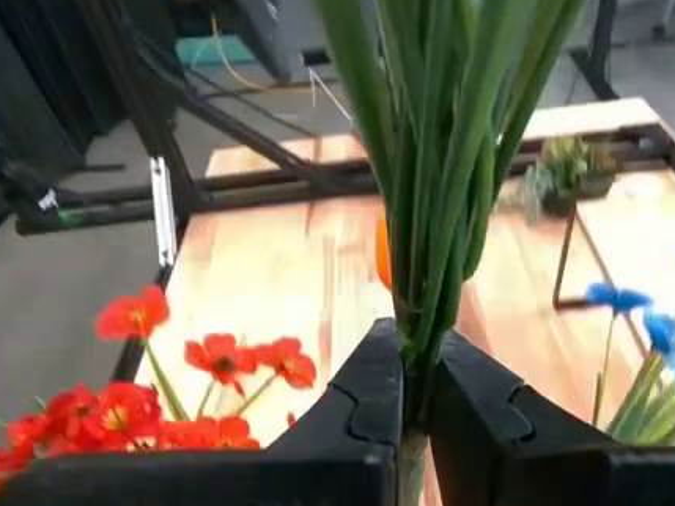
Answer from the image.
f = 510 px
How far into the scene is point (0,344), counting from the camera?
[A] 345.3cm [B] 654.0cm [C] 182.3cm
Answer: C
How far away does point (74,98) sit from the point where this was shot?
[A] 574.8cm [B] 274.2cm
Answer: B
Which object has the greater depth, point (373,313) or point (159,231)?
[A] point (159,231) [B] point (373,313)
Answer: A
